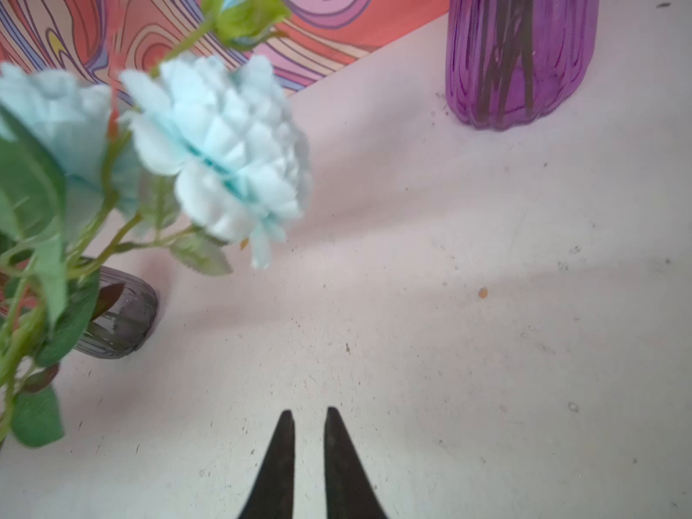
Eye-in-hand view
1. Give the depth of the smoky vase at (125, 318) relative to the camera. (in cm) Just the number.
32
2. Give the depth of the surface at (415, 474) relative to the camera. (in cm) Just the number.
19
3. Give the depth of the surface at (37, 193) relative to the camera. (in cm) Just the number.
9
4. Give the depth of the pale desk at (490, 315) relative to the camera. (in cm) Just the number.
22
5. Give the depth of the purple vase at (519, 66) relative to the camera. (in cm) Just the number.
25
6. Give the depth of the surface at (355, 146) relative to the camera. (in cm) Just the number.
36
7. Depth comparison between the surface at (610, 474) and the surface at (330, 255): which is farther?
surface at (330, 255)
